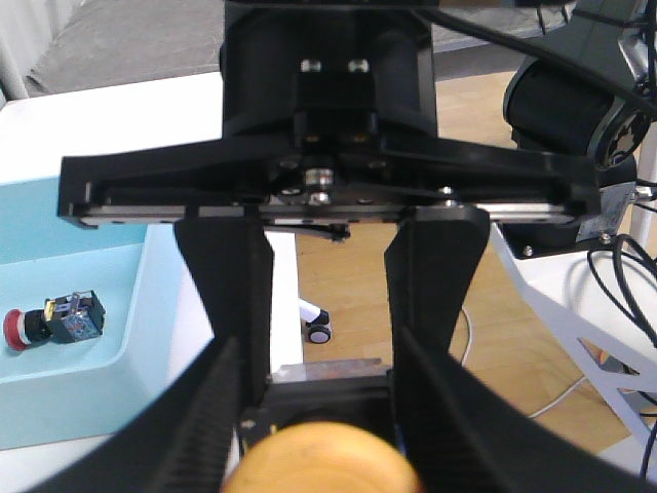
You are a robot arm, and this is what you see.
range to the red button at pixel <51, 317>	17.3 inches
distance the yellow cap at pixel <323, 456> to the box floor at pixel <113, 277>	19.2 inches
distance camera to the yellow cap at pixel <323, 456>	3.0 inches
